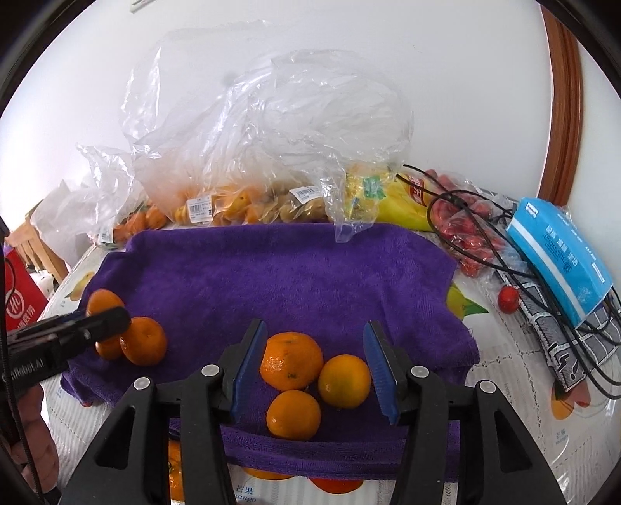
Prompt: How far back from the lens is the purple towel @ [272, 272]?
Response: 240 millimeters

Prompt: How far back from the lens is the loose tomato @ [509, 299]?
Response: 172 millimeters

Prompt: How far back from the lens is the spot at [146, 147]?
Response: 131 millimeters

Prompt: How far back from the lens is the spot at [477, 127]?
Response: 290 millimeters

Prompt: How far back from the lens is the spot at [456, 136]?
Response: 310 millimeters

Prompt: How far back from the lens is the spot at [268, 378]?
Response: 136 millimeters

